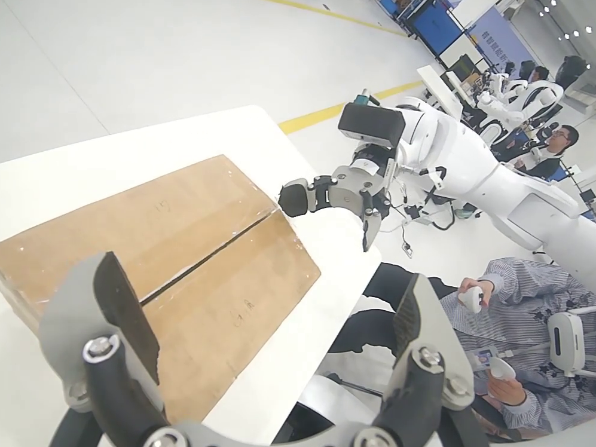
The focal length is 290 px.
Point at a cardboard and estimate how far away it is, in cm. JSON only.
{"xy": [216, 265], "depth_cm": 34.2}
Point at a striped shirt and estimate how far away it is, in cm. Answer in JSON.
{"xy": [525, 324], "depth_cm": 76.0}
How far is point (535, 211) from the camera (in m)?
0.44
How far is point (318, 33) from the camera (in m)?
3.37
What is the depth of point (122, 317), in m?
0.09
